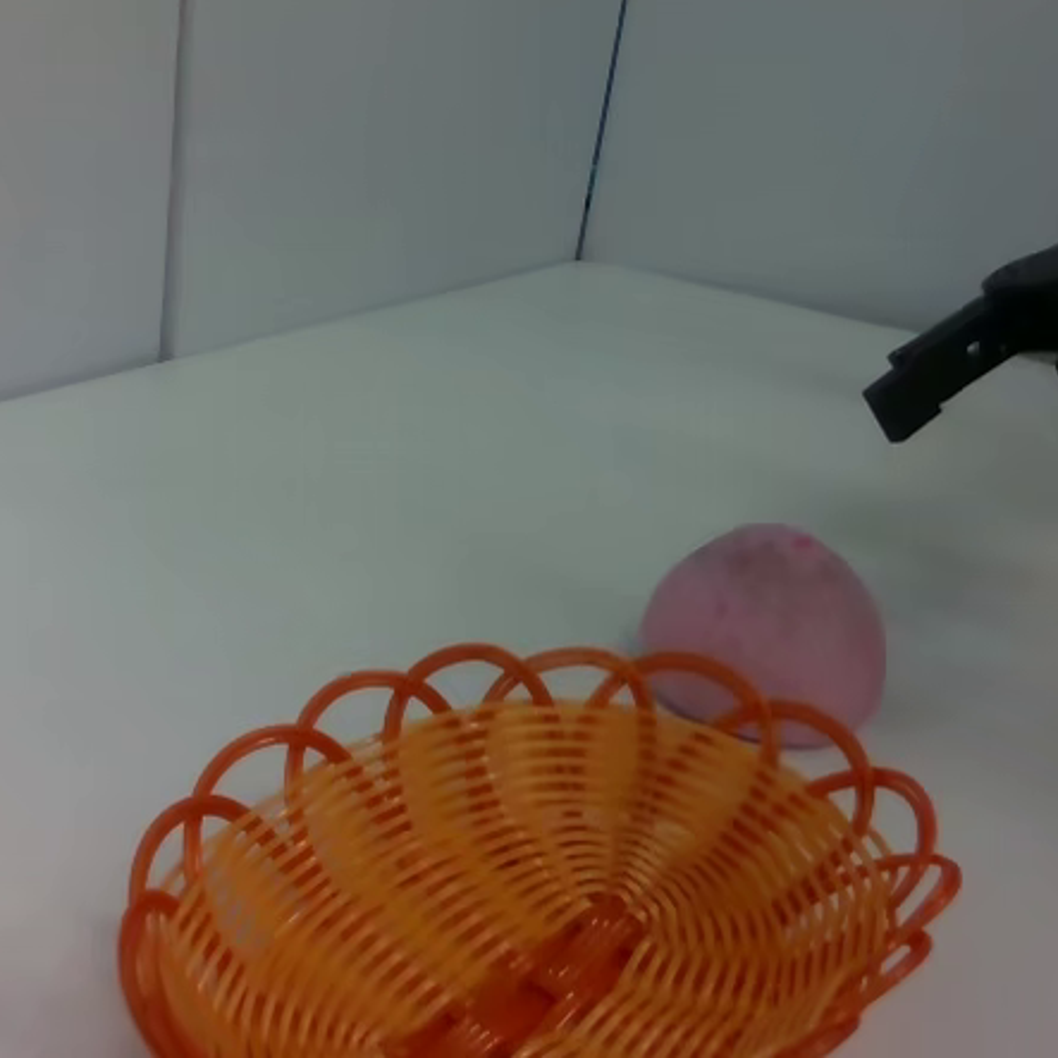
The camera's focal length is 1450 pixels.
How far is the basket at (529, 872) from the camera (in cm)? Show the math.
Real size ≈ 15.2 cm
Edge pixels: (139, 851), (935, 851)
Size in the image = 935 - 139 = 796 px
Distance = focal length · real size / size in the image = 1450 · 15.2 / 796 = 27.7 cm
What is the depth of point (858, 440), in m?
0.63
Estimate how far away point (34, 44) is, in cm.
52.6
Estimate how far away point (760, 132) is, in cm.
82.4
